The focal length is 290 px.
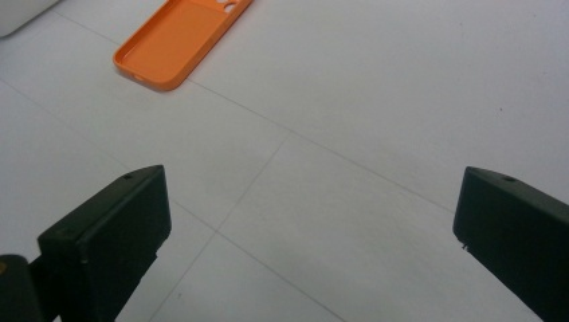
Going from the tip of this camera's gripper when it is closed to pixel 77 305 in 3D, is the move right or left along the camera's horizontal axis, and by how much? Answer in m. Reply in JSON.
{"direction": "left", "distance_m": 0.051}

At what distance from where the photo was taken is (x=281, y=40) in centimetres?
27.4

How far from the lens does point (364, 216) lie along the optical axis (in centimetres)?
19.3

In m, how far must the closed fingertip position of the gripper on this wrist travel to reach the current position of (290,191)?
0.095

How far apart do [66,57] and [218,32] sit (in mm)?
158

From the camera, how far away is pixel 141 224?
0.245 feet

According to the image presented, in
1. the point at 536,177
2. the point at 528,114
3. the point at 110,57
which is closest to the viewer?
the point at 536,177

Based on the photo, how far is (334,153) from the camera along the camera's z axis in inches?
8.49

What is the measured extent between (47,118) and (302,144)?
22.7 cm

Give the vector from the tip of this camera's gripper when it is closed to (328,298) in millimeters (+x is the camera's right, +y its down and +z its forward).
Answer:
(17, 76, 61)

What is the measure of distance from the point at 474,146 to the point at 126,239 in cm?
22.5

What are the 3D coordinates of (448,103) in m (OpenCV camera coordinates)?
(0.129, -0.044, 0.226)

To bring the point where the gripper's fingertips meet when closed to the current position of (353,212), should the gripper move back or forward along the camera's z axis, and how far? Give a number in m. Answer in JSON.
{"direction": "forward", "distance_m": 0.082}

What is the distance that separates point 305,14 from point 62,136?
0.813 ft

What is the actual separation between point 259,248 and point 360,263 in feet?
0.210

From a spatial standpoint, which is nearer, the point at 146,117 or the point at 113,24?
the point at 146,117

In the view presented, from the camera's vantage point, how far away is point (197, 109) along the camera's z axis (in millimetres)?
246

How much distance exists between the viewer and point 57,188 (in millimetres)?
223

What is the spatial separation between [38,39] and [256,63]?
0.243 meters

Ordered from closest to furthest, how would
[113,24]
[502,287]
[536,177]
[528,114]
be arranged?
[502,287]
[536,177]
[528,114]
[113,24]

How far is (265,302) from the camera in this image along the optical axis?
0.175 metres

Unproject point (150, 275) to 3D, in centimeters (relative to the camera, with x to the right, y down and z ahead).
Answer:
(-8.6, 7.4, 18.7)

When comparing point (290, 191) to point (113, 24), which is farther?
point (113, 24)

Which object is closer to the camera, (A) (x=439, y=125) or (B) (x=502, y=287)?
(B) (x=502, y=287)

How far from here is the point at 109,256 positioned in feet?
0.207

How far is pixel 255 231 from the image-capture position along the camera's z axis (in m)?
0.195

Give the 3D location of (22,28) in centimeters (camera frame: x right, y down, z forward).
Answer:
(-28.5, -14.4, 31.6)
